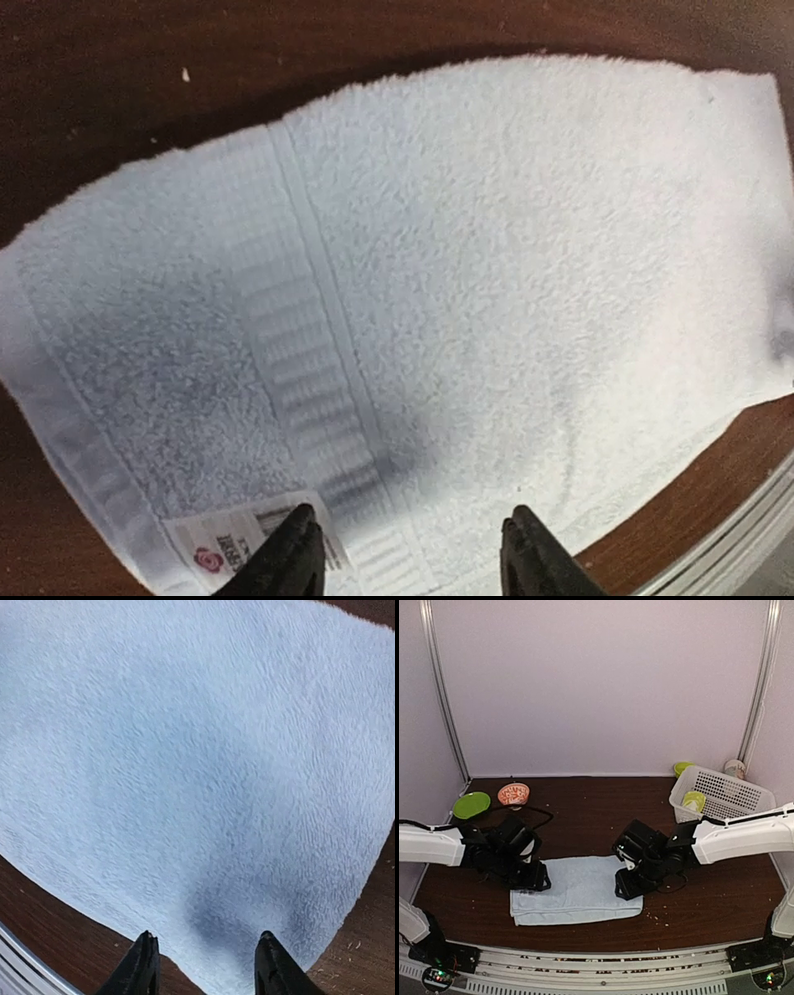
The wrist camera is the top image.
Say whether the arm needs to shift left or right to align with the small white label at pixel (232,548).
Left, no doubt.

